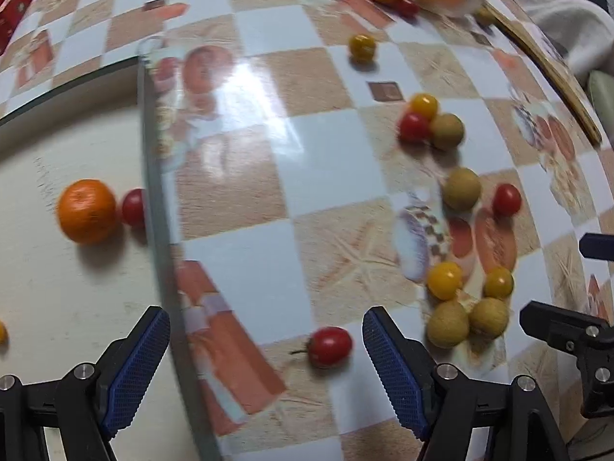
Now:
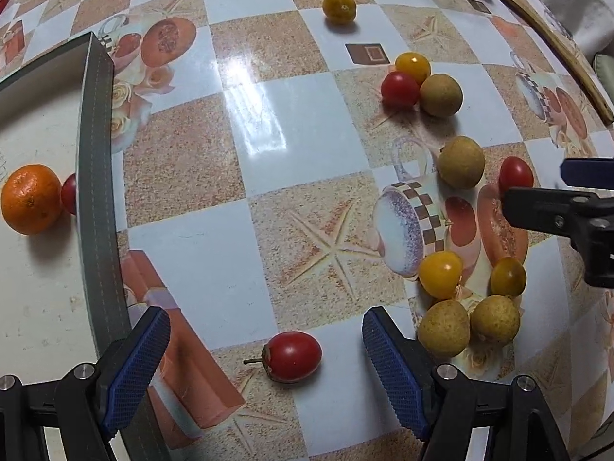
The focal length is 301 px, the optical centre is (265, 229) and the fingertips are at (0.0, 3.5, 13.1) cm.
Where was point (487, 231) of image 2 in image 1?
[482, 246]
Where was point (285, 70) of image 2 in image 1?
[317, 105]
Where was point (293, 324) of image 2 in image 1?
[329, 321]
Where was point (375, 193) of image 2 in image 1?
[392, 215]
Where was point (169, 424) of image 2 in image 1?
[218, 412]
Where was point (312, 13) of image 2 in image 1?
[337, 50]
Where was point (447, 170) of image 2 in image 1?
[450, 196]
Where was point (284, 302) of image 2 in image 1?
[321, 303]
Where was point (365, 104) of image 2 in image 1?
[384, 138]
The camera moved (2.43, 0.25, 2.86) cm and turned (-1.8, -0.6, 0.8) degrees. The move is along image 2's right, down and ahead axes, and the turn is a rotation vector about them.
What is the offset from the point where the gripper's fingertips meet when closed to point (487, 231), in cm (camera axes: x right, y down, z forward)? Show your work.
Same point in image 1: (482, 246)
Lens distortion: too large to triangulate
Depth: about 13.3 cm
Right of the camera: about 12.3 cm
Down from the camera: about 0.1 cm
From the fingertips = (right, down, depth) - fingertips = (12.3, 0.1, 13.3) - (0.0, 3.5, 13.1) = (12.3, -3.4, 0.2) cm
Between the fingers? no
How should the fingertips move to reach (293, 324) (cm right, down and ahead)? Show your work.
Same point in image 1: (329, 321)
Lens distortion: small
With the camera's turn undone = (329, 321) rotated by (1.8, 0.6, -0.8) degrees = (333, 310)
Shift in x = 333 - 293 = 40 px
Pixels from centre = 333 - 265 = 68 px
Depth = (focal length * move right - pixels from centre * move ahead) / shift = (301 * 2.43 - 68 * 2.86) / 40 = (731.43 - 194.48) / 40 = 536.95 / 40 = 13.4 cm
Right of the camera: about 1.3 cm
Down from the camera: about 4.4 cm
From the fingertips = (right, down, depth) - fingertips = (1.3, 4.4, 13.4) - (0.0, 3.5, 13.1) = (1.3, 0.9, 0.3) cm
Between the fingers? yes
